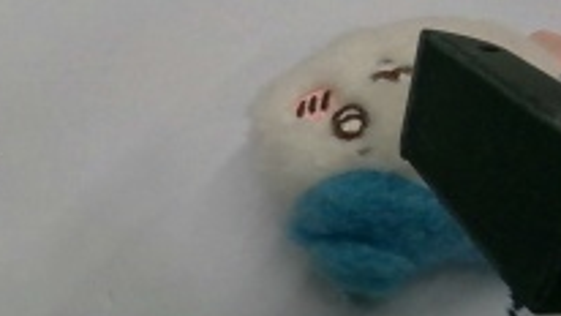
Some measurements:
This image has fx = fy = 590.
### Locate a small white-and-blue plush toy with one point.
[366, 175]

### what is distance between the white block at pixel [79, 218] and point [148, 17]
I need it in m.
I can't tell, because I don't see any white block.

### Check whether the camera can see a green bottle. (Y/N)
N

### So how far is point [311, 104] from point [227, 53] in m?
around 0.059 meters

